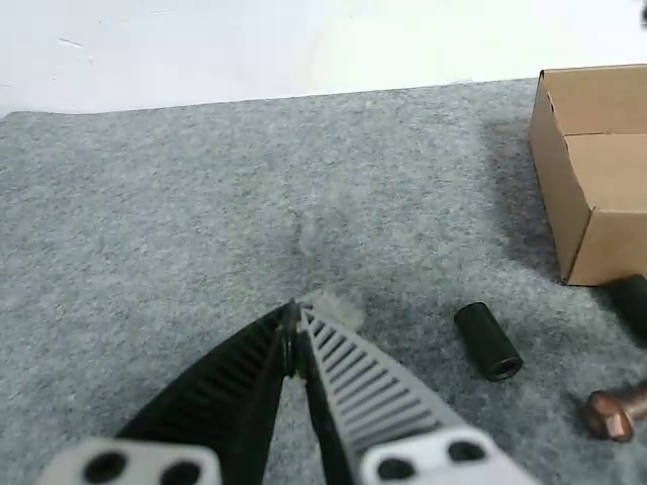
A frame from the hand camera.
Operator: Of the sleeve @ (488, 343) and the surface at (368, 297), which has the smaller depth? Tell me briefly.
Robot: Looks like the sleeve @ (488, 343).
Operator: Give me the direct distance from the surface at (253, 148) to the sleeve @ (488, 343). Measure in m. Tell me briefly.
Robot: Roughly 0.259 metres in a straight line.
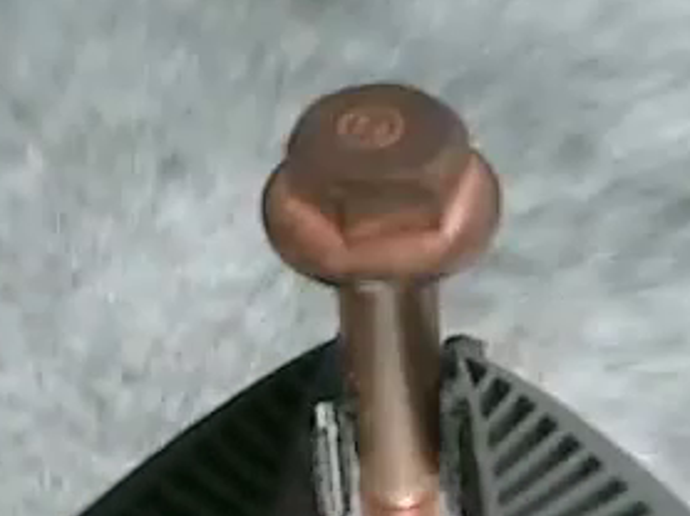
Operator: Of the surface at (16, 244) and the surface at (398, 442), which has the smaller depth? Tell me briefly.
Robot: Looks like the surface at (398, 442).
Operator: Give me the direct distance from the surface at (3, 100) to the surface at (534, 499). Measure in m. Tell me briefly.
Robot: Roughly 0.135 metres in a straight line.
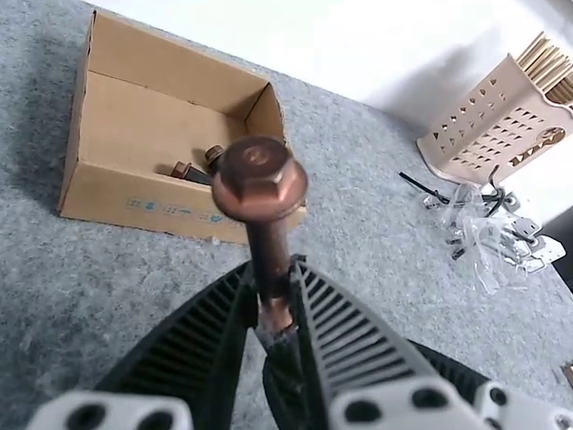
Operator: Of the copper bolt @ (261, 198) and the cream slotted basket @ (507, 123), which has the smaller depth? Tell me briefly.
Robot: Looks like the copper bolt.
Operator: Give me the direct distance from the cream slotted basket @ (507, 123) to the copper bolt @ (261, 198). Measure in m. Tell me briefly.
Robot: Roughly 0.525 metres in a straight line.
